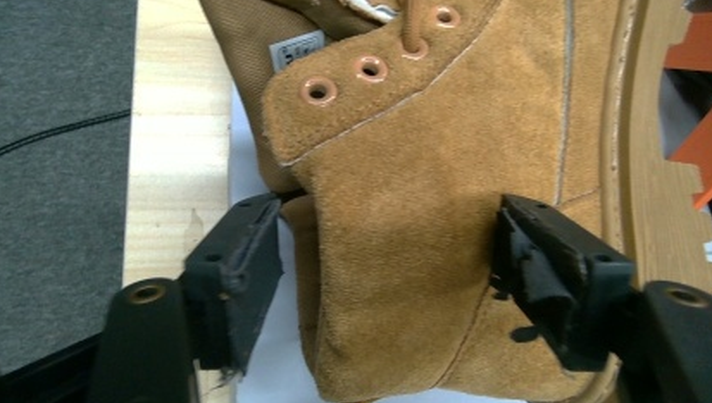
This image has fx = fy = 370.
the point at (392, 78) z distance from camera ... 9.0 cm
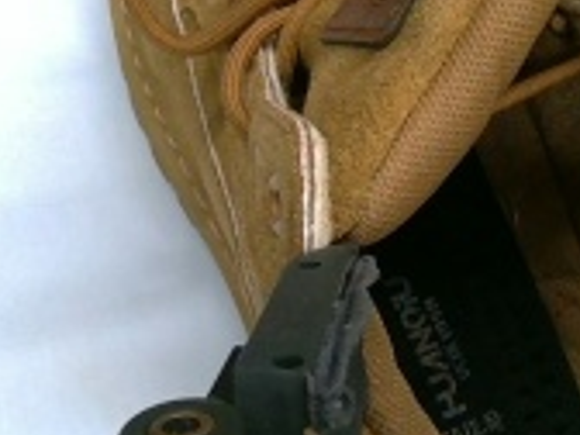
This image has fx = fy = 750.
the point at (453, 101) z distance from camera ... 8.7 cm
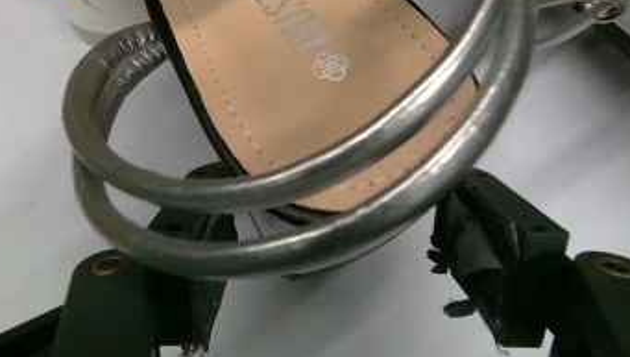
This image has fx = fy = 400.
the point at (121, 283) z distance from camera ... 6.2 cm
